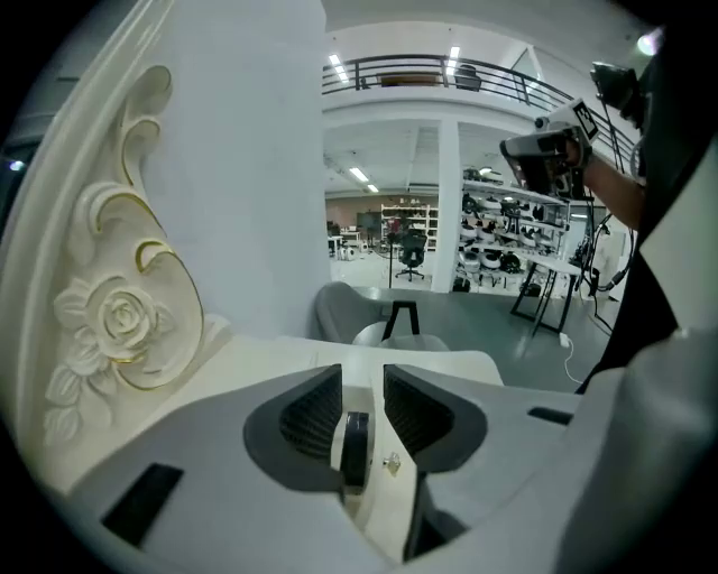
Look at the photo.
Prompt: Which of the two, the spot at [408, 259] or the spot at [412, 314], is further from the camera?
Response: The spot at [408, 259].

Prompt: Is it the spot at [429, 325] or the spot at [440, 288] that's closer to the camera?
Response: The spot at [429, 325].

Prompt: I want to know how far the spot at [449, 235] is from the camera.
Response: Approximately 2.13m.

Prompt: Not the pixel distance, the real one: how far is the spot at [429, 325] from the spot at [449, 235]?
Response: Approximately 1.27m.

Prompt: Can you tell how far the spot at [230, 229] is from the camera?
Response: Approximately 0.22m.

